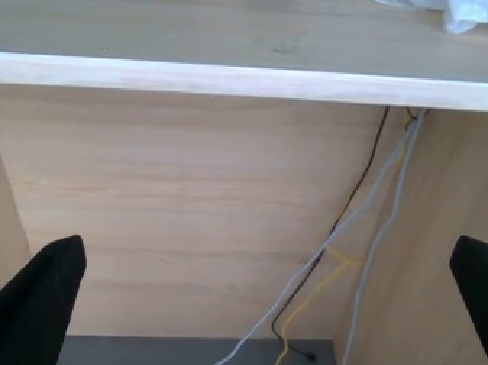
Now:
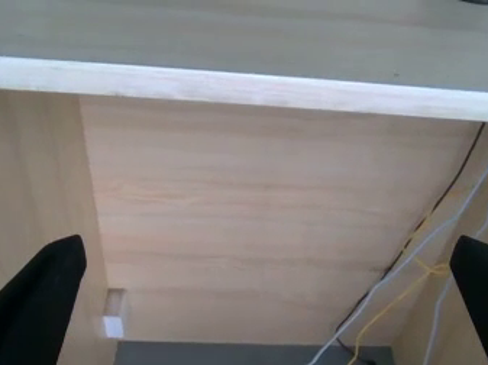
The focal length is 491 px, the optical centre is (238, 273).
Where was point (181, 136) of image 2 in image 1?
[87, 127]
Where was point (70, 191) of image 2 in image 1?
out of view
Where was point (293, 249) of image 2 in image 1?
[217, 241]
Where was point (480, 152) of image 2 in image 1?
[385, 142]
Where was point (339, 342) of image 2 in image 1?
[276, 335]
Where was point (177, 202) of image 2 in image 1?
[94, 193]
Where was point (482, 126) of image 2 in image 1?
[386, 114]
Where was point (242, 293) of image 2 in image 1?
[174, 285]
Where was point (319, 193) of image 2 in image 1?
[233, 184]
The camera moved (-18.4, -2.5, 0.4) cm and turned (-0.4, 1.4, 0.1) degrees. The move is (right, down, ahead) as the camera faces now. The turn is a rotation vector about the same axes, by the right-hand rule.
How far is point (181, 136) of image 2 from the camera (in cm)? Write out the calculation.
Same point in image 1: (87, 127)
Lens distortion: small
Corrected for the turn = (87, 127) rotated by (0.4, -1.4, -0.1) degrees = (73, 122)
Disparity in x = 73 − 181 = -108 px
Pixels from centre = 73 − 238 = -165 px
Depth = (focal length × move right − pixels from centre × move ahead) / disparity = (491 × (-18.4) − (-165) × 0.4) / (-108) = (-9034.4 − (-66)) / (-108) = -8968.4 / (-108) = 83.0 cm
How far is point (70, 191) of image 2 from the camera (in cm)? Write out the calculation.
Same point in image 1: out of view, so can't triangulate
Estimated depth ≈ 75.0 cm
